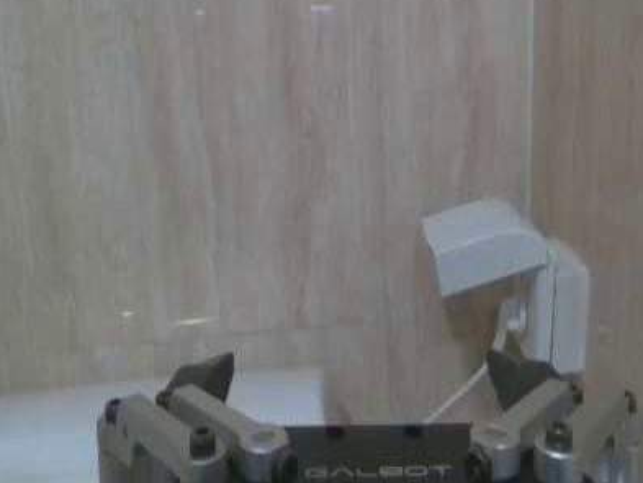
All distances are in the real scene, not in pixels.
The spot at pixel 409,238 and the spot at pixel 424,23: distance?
about 18.8 centimeters
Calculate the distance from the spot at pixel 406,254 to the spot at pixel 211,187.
about 23.8 centimeters
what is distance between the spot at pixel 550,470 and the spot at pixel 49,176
about 62.0 centimeters
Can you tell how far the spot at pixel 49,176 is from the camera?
about 61.8 centimeters
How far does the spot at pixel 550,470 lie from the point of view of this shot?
about 12.8 centimeters
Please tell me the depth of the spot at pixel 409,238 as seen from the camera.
about 63.5 centimeters
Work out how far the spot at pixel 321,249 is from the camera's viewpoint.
about 63.9 centimeters
